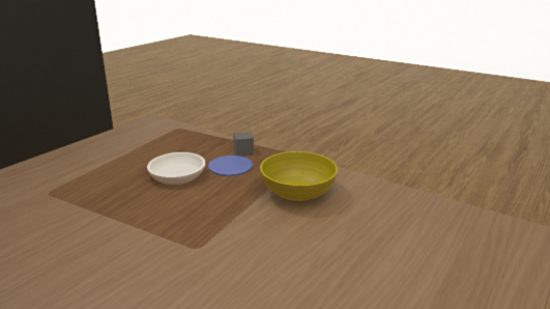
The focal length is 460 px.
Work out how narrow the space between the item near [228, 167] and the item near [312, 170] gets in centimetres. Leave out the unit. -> 7
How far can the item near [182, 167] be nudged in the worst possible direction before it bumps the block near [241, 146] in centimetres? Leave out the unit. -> 8
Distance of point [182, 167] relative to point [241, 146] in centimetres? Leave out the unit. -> 13
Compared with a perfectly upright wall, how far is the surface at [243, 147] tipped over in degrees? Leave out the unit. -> 0
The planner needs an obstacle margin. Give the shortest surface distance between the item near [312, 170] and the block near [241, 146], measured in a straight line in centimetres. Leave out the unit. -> 11
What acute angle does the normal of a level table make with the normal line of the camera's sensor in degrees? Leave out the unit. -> 65
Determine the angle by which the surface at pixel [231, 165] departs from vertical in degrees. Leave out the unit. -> 90
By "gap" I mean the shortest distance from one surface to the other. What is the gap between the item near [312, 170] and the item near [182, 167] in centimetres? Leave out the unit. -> 12
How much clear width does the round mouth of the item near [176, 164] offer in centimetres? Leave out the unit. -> 10
